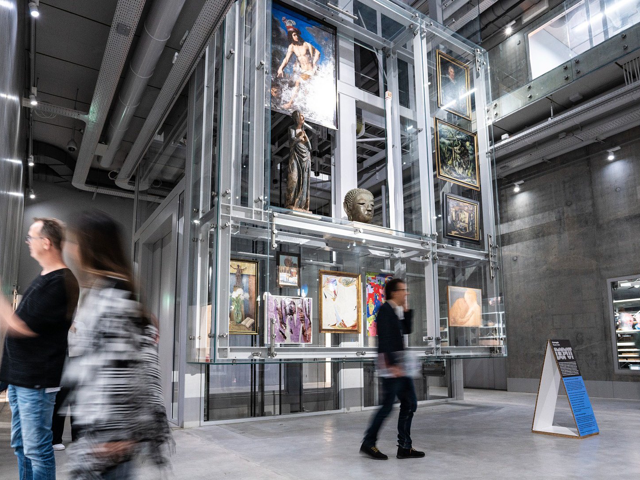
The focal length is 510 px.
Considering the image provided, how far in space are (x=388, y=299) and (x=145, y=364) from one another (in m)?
2.96

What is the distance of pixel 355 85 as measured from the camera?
732cm

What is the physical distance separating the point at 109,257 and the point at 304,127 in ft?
16.0

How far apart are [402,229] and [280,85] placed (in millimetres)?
2349

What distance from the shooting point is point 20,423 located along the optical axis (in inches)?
86.0

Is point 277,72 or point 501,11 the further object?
point 501,11

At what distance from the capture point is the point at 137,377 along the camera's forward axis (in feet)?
4.65

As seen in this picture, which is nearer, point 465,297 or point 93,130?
point 465,297

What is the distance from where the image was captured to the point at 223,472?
3735mm

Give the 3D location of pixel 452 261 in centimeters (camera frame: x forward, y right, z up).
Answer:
(661, 172, -28)

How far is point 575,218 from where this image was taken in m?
10.5

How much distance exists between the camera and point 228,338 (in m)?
4.50

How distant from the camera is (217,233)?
473 cm

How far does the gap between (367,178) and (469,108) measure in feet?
5.86

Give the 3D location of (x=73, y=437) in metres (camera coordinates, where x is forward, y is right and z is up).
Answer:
(1.49, -0.72, -0.57)

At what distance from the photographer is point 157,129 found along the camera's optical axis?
8627 millimetres

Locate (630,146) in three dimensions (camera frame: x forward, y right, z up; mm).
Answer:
(9634, 5902, 1771)

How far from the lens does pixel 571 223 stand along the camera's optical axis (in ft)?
34.7

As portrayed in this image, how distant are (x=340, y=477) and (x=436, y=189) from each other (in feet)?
13.6

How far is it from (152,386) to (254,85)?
438 centimetres

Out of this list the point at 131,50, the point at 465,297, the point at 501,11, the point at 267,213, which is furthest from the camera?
the point at 501,11

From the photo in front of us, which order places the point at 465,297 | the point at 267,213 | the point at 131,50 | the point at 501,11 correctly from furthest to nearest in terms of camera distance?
the point at 501,11 → the point at 131,50 → the point at 465,297 → the point at 267,213

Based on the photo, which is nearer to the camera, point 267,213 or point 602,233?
point 267,213
